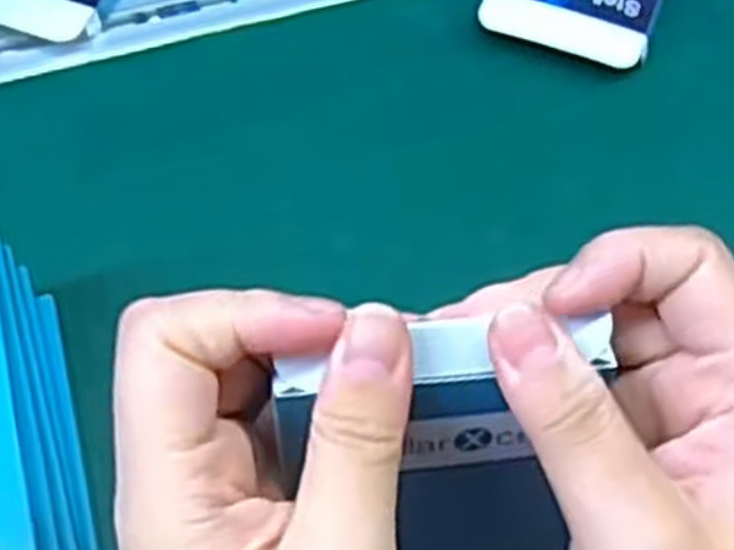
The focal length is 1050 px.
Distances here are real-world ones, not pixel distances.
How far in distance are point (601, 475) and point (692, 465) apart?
0.025 m

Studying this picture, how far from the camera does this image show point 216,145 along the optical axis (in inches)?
17.48

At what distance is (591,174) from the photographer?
1.415 ft

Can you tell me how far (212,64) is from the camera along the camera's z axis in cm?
46.5

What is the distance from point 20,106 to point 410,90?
0.166m

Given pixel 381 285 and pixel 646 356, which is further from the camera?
pixel 381 285

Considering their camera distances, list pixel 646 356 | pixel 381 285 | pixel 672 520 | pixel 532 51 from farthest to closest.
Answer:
pixel 532 51 → pixel 381 285 → pixel 646 356 → pixel 672 520

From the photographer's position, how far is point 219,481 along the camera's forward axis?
219mm

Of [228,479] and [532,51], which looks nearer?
[228,479]

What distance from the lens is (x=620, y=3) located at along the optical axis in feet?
1.543

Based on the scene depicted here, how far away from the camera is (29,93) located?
455 mm

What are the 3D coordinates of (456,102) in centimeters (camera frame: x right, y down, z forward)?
(3.9, -7.6, 45.3)

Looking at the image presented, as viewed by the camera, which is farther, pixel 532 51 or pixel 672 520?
pixel 532 51

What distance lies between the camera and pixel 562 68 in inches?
18.06

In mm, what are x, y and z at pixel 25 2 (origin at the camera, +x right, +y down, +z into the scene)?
(-150, -120, 461)

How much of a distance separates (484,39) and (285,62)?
9.0 centimetres

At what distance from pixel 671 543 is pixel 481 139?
25.5 cm

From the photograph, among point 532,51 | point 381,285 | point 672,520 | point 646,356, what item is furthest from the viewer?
point 532,51

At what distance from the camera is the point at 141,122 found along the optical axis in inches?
17.66

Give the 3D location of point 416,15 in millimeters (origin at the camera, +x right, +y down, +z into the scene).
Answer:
(23, -121, 482)

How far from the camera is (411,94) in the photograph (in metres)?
0.456

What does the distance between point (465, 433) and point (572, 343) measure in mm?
38
